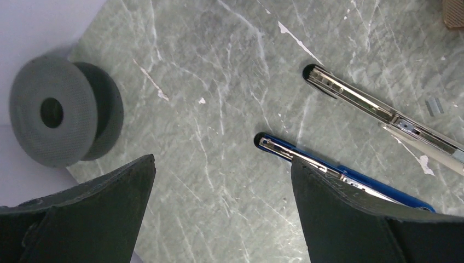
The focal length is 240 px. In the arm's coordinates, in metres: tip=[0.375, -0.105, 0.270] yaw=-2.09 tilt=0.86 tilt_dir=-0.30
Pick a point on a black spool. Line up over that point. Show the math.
Black spool: at (62, 112)
Going straight down, the gripper lands at: (263, 137)
Error right in the image ≈ -0.362 m
Error up in the image ≈ 0.036 m
Image right, in the arm's axes = (cos(yaw), sin(yaw)) = (cos(-2.09), sin(-2.09)) = (-0.496, -0.868)
Image up, in the arm's axes = (-sin(yaw), cos(yaw)) = (0.868, -0.496)
Move = error right × image right + error up × image up = -0.362 × (-0.496, -0.868) + 0.036 × (0.868, -0.496) = (0.211, 0.296) m
Goal = tip + move = (0.375, -0.105) + (0.211, 0.296) = (0.586, 0.191) m
Length of the move = √(0.211² + 0.296²) = 0.364 m
Lined up already (within 0.02 m)? 0.364 ≥ 0.02, so no
